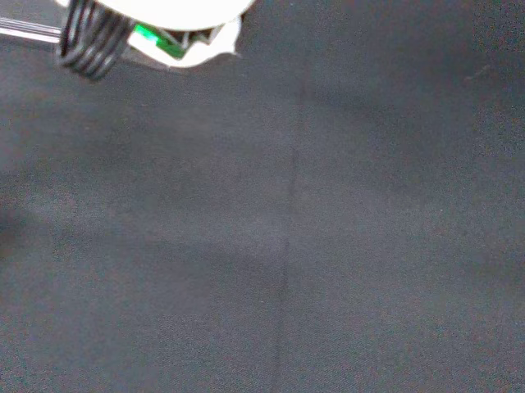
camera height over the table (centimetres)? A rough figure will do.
approximately 25 cm
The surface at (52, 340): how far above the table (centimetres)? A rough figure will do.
approximately 0 cm
